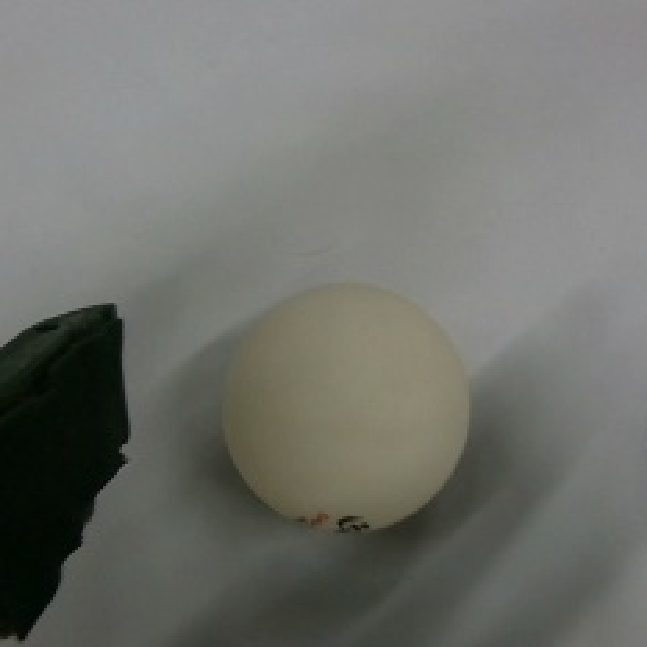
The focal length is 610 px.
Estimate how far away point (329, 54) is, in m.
0.151
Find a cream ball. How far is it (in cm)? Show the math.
Location: (348, 404)
Edge pixels: (347, 284), (347, 531)
Size in pixels = 531 − 284 = 247 px
Actual size ≈ 3.6 cm
Depth = focal length × actual size ÷ size in pixels = 610 × 3.6 ÷ 247 = 8.9 cm
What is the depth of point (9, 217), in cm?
13.2
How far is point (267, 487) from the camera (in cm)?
8.9
